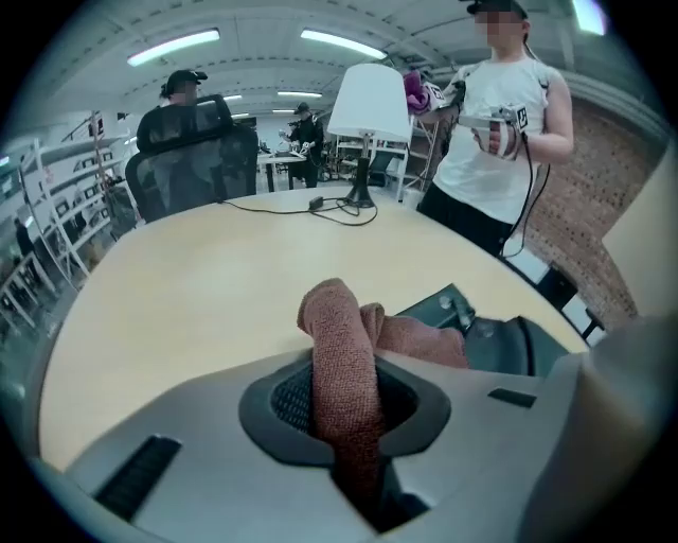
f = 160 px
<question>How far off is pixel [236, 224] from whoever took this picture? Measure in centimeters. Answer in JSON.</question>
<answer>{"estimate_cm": 33.3}</answer>
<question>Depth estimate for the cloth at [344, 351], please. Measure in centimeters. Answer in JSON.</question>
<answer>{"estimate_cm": 7.9}</answer>
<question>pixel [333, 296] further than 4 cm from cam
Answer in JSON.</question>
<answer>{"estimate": true}</answer>
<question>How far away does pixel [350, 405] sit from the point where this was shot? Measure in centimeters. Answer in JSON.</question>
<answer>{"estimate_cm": 6.6}</answer>
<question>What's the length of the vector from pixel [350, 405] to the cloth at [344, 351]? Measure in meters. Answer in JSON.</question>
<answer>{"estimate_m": 0.028}</answer>
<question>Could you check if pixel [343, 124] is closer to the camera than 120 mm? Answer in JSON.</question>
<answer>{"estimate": false}</answer>
